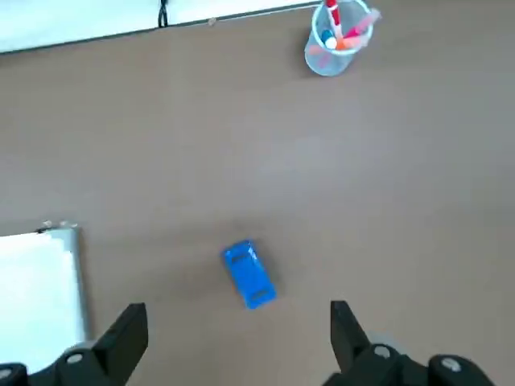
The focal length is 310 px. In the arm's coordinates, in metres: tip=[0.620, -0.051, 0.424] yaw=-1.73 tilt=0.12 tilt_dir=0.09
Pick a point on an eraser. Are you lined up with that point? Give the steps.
Eraser: at (248, 274)
Going straight down, the gripper lands at: (261, 226)
Offset right in the picture ≈ -0.023 m
Offset up in the picture ≈ -0.079 m
Picture right, in the arm's axes = (cos(yaw), sin(yaw)) = (cos(-1.73), sin(-1.73)) = (-0.159, -0.987)
Picture up, in the arm's axes = (-sin(yaw), cos(yaw)) = (0.987, -0.159)
Move = offset right × picture right + offset up × picture up = -0.023 × (-0.159, -0.987) + (-0.079) × (0.987, -0.159) = (-0.074, 0.035) m
New position = tip + move = (0.620, -0.051) + (-0.074, 0.035) = (0.546, -0.016) m
Length of the move = √((-0.074)² + 0.035²) = 0.082 m
Lined up (within 0.02 m)? 0.082 ≥ 0.02, so no
